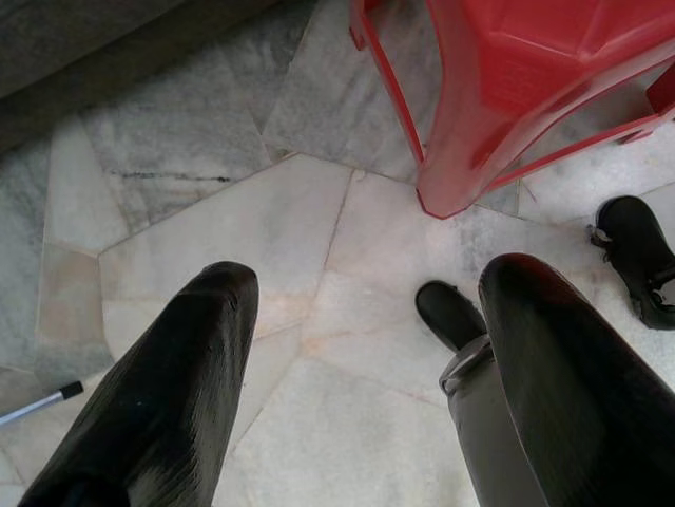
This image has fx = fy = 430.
**Question:** Along the viewing direction, how far away is pixel (x=510, y=302)? Roughly is fine. Reply in plain English.
**Answer:** Estimated at 87 millimeters.

**Question:** How far are pixel (x=479, y=97) and pixel (x=81, y=257) from each other? Roughly is fine. Reply in plain English.
**Answer:** About 724 millimeters, straight-line.

**Question:** What's the 3D distance pixel (x=317, y=209) to pixel (x=338, y=483)? Roughly is fine. Reply in plain English.
**Answer:** Around 432 millimeters, point to point.

